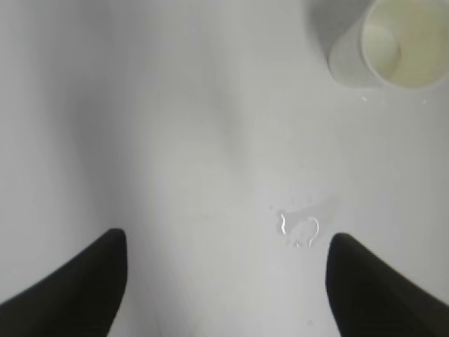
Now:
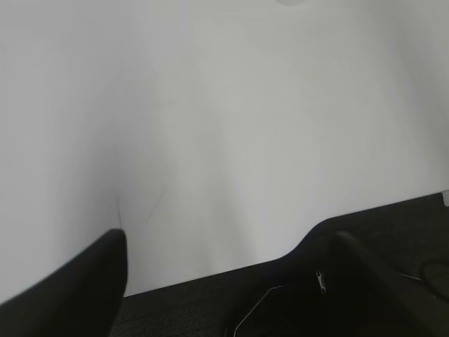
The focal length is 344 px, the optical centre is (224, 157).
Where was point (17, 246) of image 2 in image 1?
out of view
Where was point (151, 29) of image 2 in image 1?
[182, 119]
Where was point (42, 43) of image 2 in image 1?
[56, 141]
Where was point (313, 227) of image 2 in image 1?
out of view
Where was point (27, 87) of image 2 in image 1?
[50, 199]
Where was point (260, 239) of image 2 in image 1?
out of view
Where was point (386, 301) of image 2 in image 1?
on the gripper
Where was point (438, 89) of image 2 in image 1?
out of view
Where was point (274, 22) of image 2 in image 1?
[328, 107]
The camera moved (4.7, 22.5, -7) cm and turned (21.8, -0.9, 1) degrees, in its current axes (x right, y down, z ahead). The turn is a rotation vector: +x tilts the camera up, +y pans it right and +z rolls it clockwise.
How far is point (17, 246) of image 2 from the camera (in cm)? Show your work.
Match in image 1: out of view, so can't triangulate
Estimated depth ≈ 30.1 cm
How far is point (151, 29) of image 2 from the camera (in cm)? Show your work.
Match in image 1: (182, 119)
Lens distortion: small
Corrected for the turn = (182, 119) rotated by (-21.8, 0.9, -1) degrees = (187, 253)
Shift in y = 253 − 29 = 224 px
Pixels from centre = 253 − 157 = 96 px
Depth = (focal length × move down − pixels from centre × move ahead) / shift = (344 × 22.5 − 96 × (-7)) / 224 = (7740 − (-672)) / 224 = 8412 / 224 = 37.6 cm
